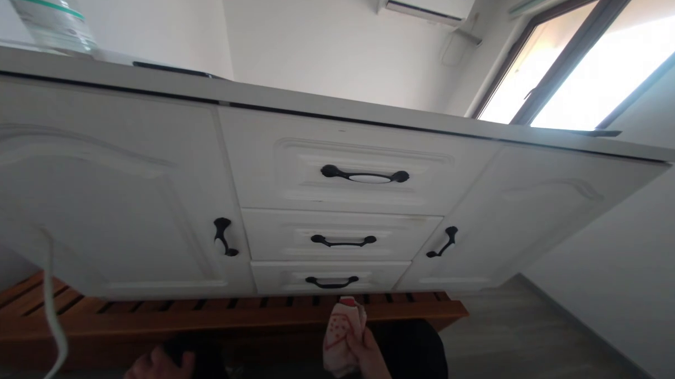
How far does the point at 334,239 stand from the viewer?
1.227 feet

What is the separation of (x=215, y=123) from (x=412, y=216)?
1.231 ft

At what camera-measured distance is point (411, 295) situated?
62.9cm

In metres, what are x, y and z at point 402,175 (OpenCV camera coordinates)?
(0.102, -0.029, 0.265)

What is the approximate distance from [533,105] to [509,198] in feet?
5.945

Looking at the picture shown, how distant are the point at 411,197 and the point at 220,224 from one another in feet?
1.152

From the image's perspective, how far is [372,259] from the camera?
439 mm

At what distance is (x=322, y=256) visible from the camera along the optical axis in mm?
413

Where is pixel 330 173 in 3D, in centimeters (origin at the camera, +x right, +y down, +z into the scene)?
(-0.8, -3.1, 24.9)

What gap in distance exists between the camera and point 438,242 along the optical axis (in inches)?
15.99

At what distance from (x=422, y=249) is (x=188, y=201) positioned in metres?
0.501

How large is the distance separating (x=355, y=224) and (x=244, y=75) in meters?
2.297

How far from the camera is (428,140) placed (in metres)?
0.235

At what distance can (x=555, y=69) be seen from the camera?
3.628 feet

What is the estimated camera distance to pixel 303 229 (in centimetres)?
34.9

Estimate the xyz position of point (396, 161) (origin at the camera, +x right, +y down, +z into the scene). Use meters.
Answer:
(0.090, -0.055, 0.255)

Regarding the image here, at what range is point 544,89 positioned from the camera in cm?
118.6

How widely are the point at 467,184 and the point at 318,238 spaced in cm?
31.4
